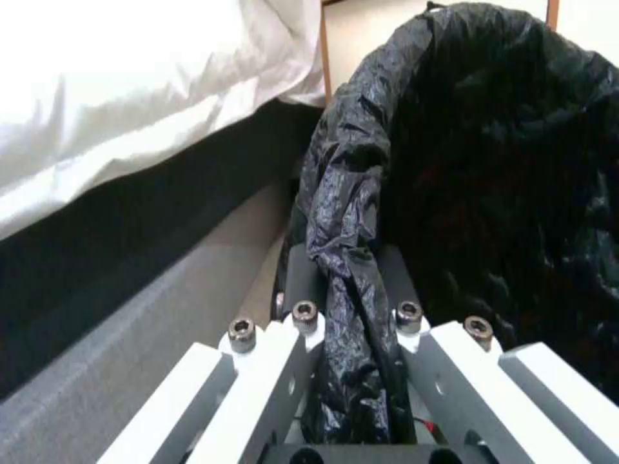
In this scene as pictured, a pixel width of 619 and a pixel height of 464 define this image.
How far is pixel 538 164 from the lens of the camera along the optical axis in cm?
18.6

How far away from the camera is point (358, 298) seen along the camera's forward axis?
0.10m

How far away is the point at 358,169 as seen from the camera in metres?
0.12

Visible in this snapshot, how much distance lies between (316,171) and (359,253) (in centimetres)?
3.6

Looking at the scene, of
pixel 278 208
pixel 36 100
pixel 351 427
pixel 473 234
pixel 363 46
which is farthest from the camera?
pixel 278 208

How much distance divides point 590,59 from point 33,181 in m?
0.40

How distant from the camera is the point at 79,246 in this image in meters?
0.34

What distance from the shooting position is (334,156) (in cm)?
11.6

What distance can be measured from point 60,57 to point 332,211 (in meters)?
0.29

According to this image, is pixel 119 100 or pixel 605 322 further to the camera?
pixel 119 100

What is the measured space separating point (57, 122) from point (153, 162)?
0.351 feet

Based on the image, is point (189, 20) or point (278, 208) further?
point (278, 208)

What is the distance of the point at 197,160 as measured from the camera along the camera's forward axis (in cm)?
46.9

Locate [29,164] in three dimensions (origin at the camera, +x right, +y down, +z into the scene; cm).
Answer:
(-23.4, -4.4, 25.8)

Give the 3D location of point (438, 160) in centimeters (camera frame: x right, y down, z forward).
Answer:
(7.3, -3.3, 18.2)

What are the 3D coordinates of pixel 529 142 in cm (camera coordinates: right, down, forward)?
(12.5, -4.1, 18.1)

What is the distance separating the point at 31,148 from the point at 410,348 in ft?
1.04

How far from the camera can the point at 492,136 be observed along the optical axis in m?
0.18

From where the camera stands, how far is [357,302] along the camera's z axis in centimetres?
9.7

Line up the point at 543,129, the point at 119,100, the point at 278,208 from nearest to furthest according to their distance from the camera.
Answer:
the point at 543,129
the point at 119,100
the point at 278,208

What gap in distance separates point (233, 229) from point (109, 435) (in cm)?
32.8

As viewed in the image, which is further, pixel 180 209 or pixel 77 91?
pixel 180 209

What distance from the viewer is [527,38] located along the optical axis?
15.6 centimetres
